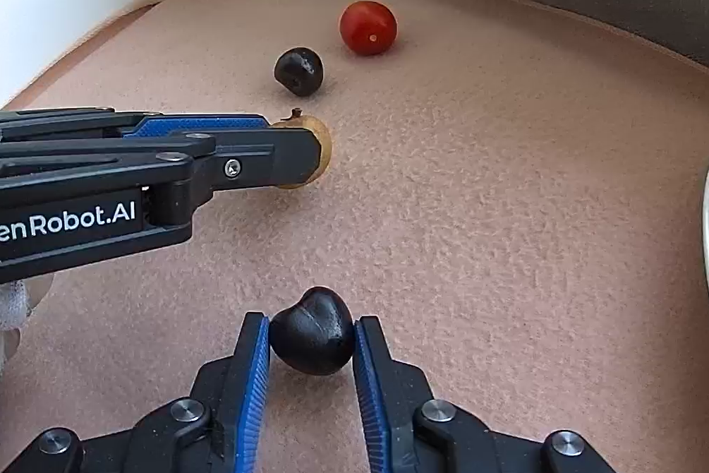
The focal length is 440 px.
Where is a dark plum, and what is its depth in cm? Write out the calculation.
Location: (311, 332)
Opposite edges: (282, 361), (349, 311)
Size in the image = sqrt((349 - 282)^2 + (361 - 311)^2) = 84 px
Actual size: about 2.4 cm
Depth = focal length * actual size / size in the image = 440 * 2.4 / 84 = 12.6 cm
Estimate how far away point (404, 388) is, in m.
0.09
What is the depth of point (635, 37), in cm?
17.3
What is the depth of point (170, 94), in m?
0.24
